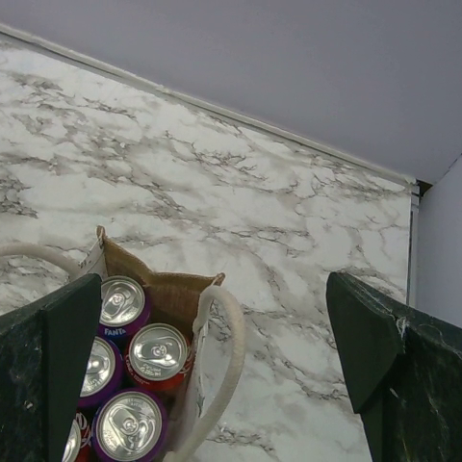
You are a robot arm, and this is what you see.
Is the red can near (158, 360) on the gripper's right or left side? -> left
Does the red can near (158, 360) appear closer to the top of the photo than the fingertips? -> No
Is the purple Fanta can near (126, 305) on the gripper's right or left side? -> left
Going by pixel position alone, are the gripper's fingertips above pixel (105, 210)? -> No
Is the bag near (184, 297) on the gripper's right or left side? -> left
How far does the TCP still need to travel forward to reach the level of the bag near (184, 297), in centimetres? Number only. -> 11.7
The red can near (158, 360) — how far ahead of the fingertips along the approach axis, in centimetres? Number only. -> 5.3
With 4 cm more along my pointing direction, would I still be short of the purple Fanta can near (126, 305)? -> Yes
